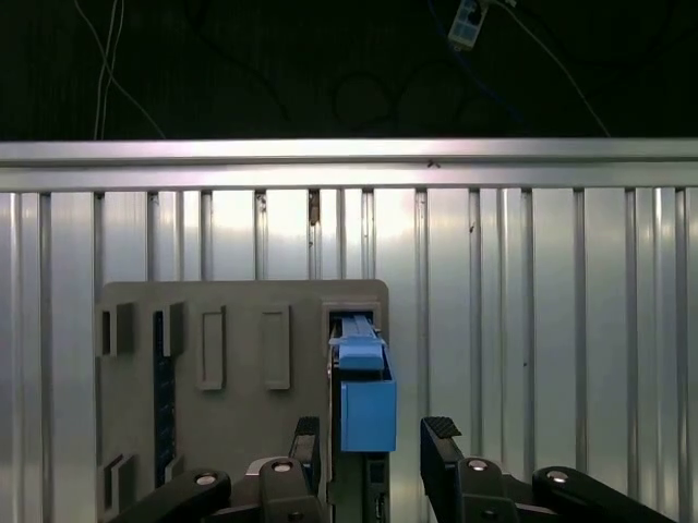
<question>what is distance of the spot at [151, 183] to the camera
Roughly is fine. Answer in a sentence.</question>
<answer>From the lens, the spot at [151, 183] is about 32 cm away.</answer>
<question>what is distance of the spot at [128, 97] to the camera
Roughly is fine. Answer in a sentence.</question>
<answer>From the lens, the spot at [128, 97] is about 116 cm away.</answer>
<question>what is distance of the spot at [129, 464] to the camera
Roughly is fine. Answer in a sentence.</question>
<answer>From the lens, the spot at [129, 464] is about 30 cm away.</answer>
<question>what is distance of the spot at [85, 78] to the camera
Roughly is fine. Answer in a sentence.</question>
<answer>From the lens, the spot at [85, 78] is about 116 cm away.</answer>
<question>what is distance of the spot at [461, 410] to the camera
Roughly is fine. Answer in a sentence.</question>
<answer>From the lens, the spot at [461, 410] is about 32 cm away.</answer>
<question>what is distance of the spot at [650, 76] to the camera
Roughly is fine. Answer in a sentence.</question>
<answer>From the lens, the spot at [650, 76] is about 116 cm away.</answer>
